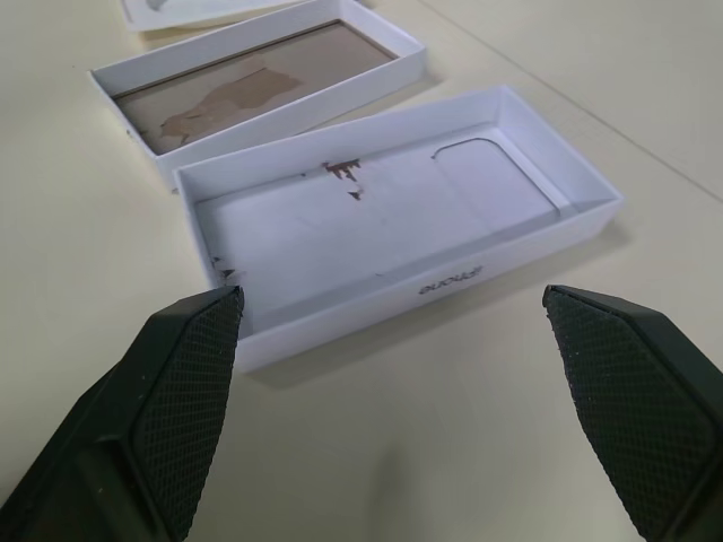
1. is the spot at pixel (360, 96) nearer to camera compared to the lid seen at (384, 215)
no
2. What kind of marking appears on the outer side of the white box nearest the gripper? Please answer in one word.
Lettering
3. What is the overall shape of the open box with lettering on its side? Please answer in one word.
Rectangular
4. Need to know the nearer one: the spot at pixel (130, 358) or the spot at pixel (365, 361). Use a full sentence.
Of the spot at pixel (130, 358) and the spot at pixel (365, 361), the one in front from the camera's view is the spot at pixel (130, 358).
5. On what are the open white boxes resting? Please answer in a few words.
On a cream-coloured surface
